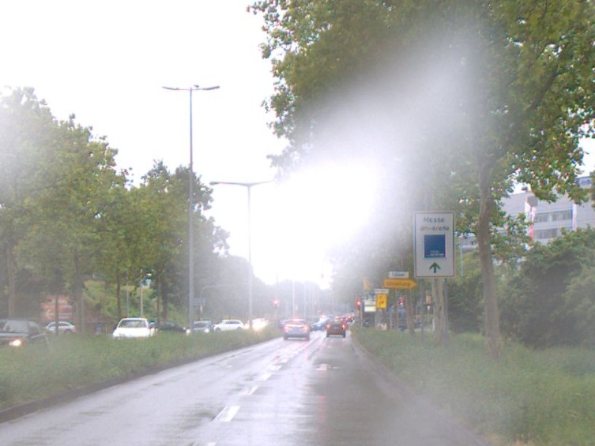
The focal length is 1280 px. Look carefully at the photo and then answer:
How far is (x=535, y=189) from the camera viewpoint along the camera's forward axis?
39.7m

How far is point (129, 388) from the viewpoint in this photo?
2429cm

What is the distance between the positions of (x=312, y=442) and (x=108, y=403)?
625 centimetres

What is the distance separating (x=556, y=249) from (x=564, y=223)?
2.98 meters

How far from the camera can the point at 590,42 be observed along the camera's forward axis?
23308 millimetres

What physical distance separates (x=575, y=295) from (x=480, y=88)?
25104mm

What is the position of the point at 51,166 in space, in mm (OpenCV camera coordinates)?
(-10959, -2407, 56943)

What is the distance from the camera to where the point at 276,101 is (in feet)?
132

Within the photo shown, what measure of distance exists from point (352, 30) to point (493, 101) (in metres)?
3.72

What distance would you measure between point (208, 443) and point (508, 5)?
6427mm

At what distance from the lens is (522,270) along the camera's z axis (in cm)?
6050

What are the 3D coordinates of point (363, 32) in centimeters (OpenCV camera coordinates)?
(137, -380, 2716)

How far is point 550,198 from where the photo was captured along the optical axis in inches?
1653

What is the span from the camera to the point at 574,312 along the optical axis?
56.4 metres

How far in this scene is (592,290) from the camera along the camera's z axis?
162ft

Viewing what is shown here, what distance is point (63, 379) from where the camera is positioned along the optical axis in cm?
2194

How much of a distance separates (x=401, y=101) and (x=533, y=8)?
413 inches

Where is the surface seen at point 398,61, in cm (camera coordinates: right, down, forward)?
(241, -365, 3075)
